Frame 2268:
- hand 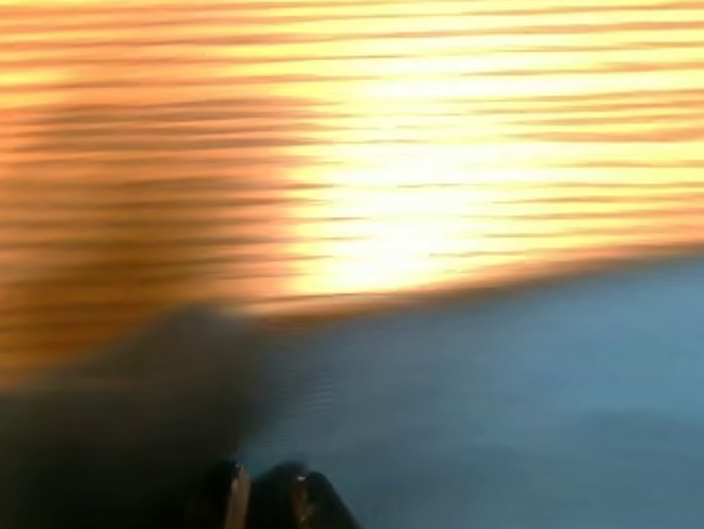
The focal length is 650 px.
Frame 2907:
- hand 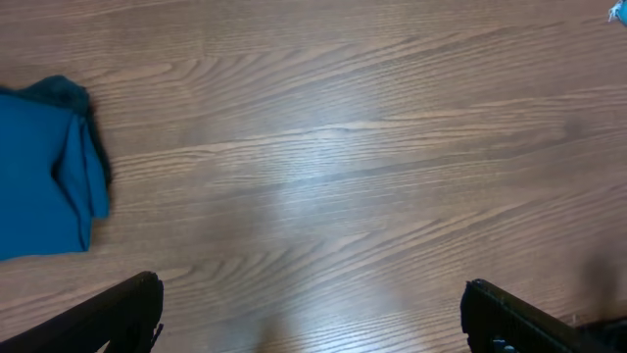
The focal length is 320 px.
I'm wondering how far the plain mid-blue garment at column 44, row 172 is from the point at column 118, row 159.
11.4 cm.
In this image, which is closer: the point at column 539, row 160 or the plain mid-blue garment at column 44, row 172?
The plain mid-blue garment at column 44, row 172.
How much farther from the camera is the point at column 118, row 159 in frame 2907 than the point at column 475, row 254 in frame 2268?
29.7 cm.
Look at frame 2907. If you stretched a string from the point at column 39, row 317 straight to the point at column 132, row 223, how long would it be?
16.2 cm.
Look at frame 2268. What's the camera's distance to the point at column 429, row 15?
13.2 cm.
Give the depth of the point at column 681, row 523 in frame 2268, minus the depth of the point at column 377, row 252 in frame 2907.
-32.5 cm.
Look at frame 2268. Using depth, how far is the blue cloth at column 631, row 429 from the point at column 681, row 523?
2.2 cm.
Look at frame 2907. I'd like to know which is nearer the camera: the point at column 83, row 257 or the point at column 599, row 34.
The point at column 83, row 257.
